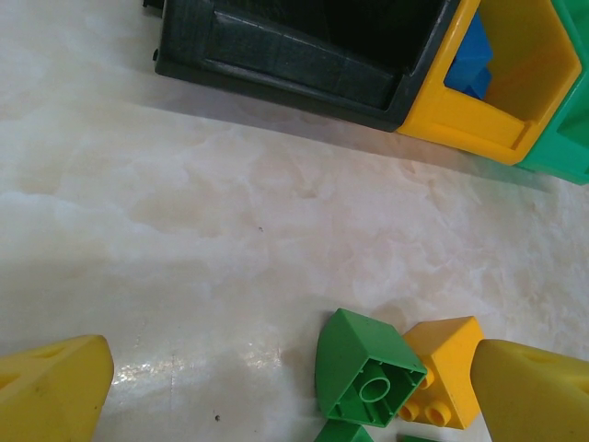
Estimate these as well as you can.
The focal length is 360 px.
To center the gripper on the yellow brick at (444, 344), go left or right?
right
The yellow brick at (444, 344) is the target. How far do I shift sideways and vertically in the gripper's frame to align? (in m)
0.064 m to the right, then 0.039 m down
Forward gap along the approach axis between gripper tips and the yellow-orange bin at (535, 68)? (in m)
~0.188 m
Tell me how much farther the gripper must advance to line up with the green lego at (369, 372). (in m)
~0.030 m
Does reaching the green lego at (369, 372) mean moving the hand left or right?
right
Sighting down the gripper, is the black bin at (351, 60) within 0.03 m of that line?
no
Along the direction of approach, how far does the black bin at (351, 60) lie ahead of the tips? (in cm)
~10.2 cm
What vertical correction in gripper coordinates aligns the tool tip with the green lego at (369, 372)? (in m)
0.039 m down
